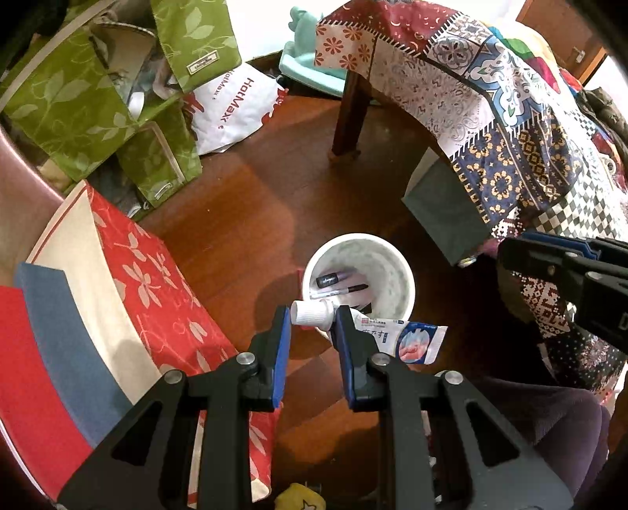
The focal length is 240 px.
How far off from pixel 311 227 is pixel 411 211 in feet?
0.951

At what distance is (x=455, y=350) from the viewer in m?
0.531

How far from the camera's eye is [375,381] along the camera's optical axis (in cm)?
7.1

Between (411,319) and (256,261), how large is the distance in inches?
16.01

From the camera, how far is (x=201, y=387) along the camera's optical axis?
0.214 feet

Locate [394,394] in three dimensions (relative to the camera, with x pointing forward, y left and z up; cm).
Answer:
(6.0, -2.4, -4.2)

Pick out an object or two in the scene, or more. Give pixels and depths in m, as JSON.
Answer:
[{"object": "white bin", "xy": [397, 271], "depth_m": 0.406}, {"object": "patchwork cloth", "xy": [491, 118], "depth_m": 0.210}, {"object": "marker", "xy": [342, 288], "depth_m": 0.531}, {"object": "wooden floor", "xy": [251, 204], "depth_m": 0.609}, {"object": "white-capped tube", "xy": [408, 337], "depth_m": 0.132}, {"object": "red floral box", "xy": [157, 283], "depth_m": 0.338}]

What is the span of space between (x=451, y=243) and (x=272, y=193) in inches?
19.49

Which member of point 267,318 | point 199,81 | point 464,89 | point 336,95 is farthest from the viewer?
point 336,95

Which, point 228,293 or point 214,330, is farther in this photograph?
point 228,293

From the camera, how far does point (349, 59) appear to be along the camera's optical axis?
1.174ft

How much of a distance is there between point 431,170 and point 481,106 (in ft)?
1.061

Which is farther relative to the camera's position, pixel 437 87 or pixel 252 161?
pixel 252 161

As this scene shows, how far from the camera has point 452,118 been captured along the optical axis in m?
0.255

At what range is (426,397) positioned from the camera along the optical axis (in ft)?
0.203

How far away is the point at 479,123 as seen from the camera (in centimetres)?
21.8

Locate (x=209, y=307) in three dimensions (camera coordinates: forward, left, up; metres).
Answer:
(0.527, 0.252, -0.130)

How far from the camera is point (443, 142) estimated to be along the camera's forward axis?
25.3 cm
